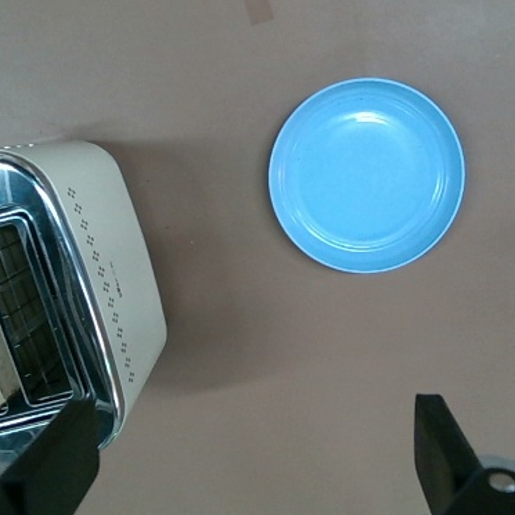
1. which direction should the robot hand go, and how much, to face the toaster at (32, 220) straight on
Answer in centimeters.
Left: 17.8 centimetres, up: 3.1 centimetres
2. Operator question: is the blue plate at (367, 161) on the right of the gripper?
Yep
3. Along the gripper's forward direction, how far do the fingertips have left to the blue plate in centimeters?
Around 39.9 centimetres
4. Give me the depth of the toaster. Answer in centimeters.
Around 38.4 centimetres
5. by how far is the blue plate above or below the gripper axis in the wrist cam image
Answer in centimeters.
Up: 7.3 centimetres
